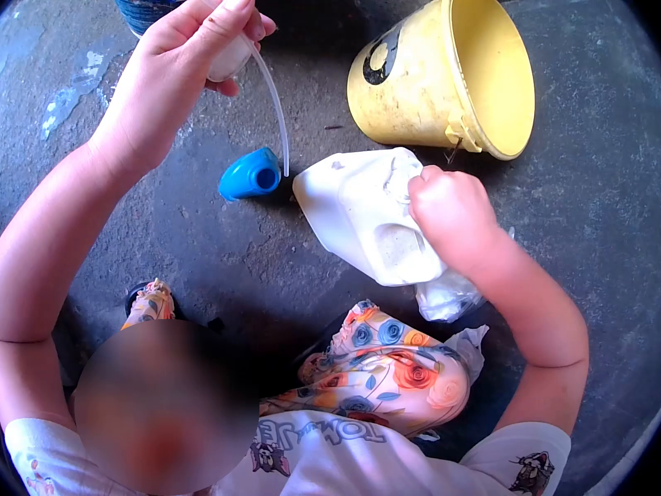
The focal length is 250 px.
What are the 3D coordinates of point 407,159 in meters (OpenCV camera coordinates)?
(0.091, -0.103, 0.276)

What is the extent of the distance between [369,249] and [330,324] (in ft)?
1.093

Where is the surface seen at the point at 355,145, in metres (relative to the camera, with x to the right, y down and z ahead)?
(0.055, -0.217, 0.510)

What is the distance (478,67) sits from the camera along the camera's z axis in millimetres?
361

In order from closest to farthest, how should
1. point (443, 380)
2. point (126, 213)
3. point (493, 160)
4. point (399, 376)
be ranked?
point (443, 380)
point (399, 376)
point (126, 213)
point (493, 160)

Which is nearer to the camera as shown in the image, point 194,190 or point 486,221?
point 486,221

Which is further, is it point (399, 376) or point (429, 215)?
point (399, 376)

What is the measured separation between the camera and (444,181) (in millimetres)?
179

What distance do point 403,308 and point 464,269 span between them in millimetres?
536

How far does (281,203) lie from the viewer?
46.5 centimetres

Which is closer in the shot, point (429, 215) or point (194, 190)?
point (429, 215)

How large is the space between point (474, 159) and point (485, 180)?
0.243 feet

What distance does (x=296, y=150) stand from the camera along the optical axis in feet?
1.490

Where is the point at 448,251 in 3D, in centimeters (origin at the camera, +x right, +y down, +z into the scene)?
(9.5, 0.3, 18.8)

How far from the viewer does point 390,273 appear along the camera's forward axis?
1.105 feet

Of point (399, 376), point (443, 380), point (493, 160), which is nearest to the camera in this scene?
point (443, 380)

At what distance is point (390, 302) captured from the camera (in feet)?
2.168

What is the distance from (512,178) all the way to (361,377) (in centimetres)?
63.1

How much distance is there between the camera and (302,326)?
0.562 metres

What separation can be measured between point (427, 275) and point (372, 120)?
11.80 inches

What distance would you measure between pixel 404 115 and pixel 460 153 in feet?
1.374

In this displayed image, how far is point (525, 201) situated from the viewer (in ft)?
1.710

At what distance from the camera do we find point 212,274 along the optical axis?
44.1 cm
